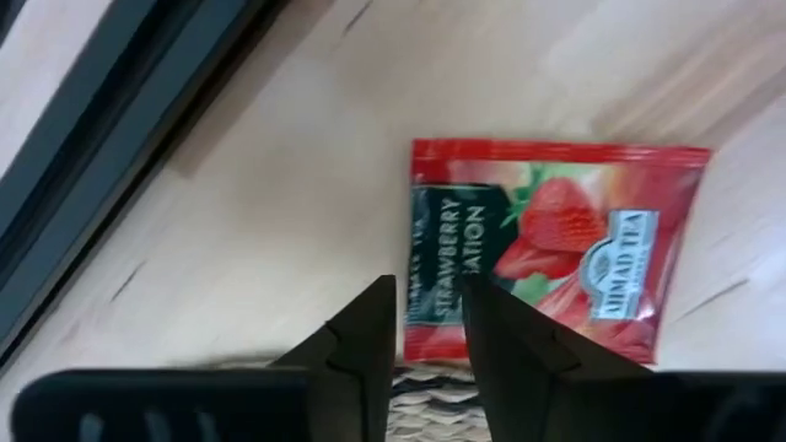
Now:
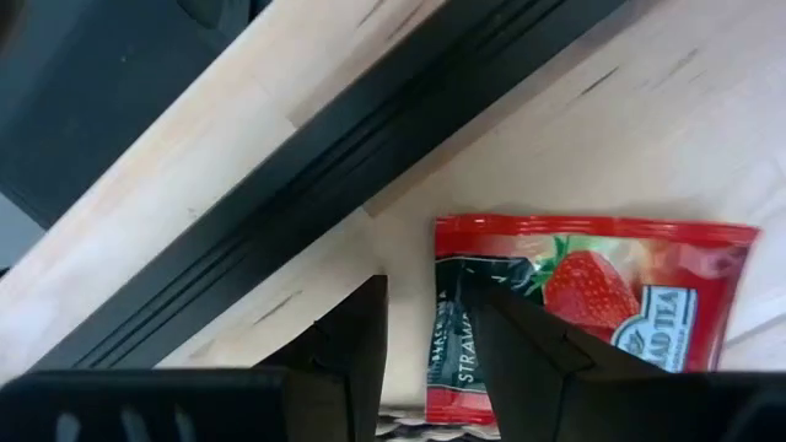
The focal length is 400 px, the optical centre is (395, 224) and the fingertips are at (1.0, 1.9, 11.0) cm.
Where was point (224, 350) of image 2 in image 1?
[91, 331]
